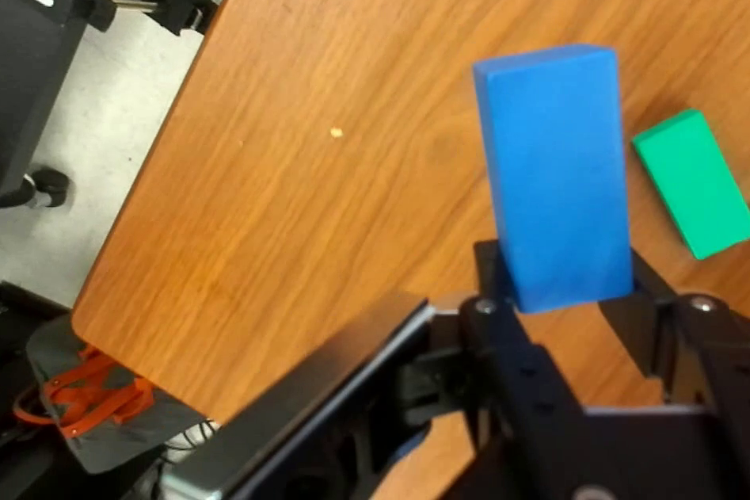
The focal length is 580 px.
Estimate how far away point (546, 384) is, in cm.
9.3
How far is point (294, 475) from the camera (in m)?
0.085
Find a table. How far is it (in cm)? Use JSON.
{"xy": [352, 230], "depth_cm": 28.8}
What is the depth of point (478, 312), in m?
0.123
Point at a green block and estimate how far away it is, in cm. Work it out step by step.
Position in the image: (696, 187)
Opposite edges: (663, 121), (726, 248)
Span in the image = sqrt((726 - 663)**2 + (248 - 121)**2) = 142 px
Actual span ~ 6.2 cm
Depth = focal length * actual span / span in the image = 580 * 6.2 / 142 = 25.3 cm
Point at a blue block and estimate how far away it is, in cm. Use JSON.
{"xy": [561, 175], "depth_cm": 13.8}
